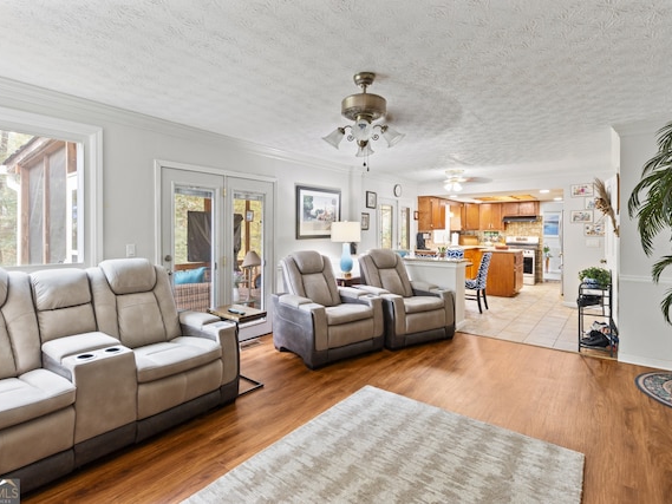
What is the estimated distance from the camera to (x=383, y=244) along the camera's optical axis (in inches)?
272

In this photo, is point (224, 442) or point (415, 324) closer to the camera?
point (224, 442)

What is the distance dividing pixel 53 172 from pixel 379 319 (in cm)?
326

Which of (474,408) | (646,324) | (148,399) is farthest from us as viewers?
(646,324)

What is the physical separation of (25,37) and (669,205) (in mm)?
3577

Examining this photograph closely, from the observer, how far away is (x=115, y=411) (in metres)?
2.10

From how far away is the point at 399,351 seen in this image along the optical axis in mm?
4099

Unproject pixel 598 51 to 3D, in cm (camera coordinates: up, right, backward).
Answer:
(114, 148, -218)

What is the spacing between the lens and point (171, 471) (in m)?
2.02

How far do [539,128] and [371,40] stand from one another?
2473 mm

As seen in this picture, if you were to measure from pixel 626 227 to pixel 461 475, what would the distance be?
307cm

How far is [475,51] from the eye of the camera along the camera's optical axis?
2.18 meters

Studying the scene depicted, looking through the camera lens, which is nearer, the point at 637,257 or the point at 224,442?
the point at 224,442

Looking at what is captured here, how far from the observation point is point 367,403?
9.35 ft

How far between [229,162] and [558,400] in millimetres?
3821

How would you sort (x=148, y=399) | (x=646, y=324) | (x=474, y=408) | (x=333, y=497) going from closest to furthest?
(x=333, y=497)
(x=148, y=399)
(x=474, y=408)
(x=646, y=324)

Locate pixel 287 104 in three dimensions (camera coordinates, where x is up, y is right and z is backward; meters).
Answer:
(1.21, -0.40, -3.06)

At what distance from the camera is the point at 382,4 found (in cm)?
172

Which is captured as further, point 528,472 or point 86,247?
point 86,247

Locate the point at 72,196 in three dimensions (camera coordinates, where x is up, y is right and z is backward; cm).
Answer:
(46, -218, -302)

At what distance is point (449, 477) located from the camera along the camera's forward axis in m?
2.02

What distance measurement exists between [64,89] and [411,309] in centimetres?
370

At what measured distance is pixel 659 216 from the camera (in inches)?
85.7
